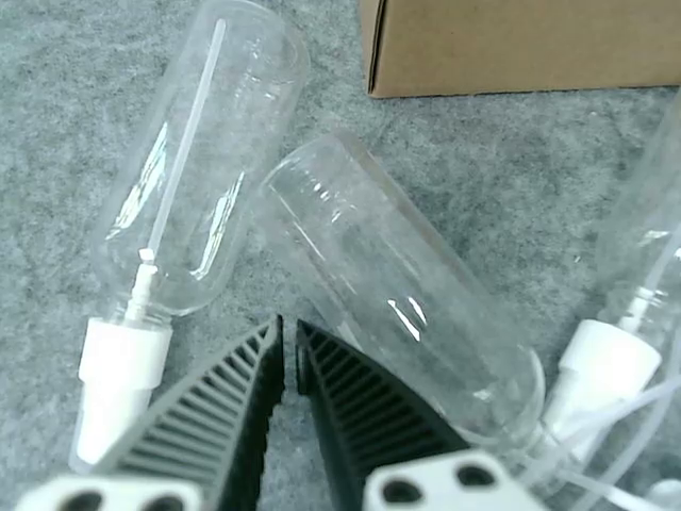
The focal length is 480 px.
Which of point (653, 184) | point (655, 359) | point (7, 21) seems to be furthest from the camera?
point (7, 21)

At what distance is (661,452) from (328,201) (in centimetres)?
13.7

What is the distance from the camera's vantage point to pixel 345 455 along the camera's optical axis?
0.084 metres

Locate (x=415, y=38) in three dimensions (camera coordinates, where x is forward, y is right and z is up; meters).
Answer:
(0.161, 0.025, 0.073)

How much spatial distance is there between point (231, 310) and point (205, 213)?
3.9 cm

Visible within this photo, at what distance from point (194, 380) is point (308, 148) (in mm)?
113

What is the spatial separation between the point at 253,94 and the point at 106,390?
12.4 centimetres

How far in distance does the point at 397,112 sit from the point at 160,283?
11.2cm

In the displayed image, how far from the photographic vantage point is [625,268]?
160mm

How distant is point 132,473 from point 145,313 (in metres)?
0.084

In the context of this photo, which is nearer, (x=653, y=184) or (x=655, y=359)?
(x=655, y=359)

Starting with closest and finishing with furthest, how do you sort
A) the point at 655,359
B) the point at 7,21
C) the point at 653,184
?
1. the point at 655,359
2. the point at 653,184
3. the point at 7,21

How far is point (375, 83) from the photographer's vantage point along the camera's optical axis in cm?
18.4

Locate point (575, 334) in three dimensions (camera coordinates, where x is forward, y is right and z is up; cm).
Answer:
(15.3, 7.4, -2.4)

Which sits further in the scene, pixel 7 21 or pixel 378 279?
pixel 7 21

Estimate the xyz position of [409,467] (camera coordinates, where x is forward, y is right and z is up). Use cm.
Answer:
(7.4, 1.0, -3.2)

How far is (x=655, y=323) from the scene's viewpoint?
14.6 centimetres

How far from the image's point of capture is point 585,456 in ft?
0.457

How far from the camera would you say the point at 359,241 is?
17.2 cm

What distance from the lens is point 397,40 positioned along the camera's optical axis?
0.161m

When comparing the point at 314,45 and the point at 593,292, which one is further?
the point at 314,45

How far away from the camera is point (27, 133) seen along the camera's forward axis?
7.67 inches

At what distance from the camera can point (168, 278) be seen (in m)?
0.172
